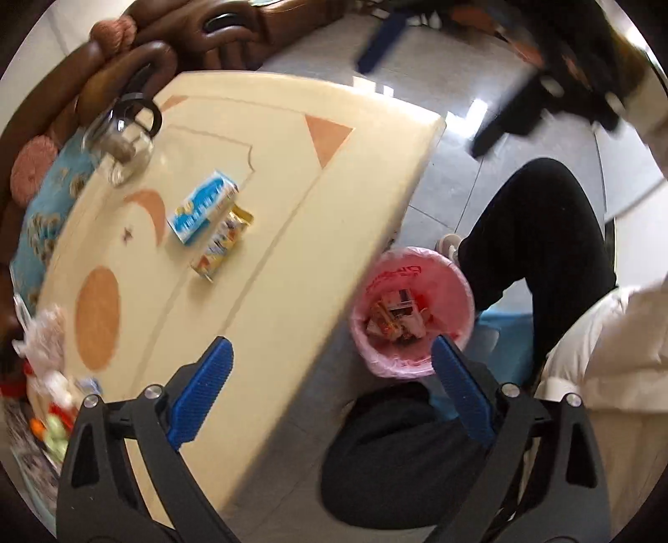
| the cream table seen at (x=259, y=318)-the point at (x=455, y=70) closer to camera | the cream table seen at (x=259, y=318) |
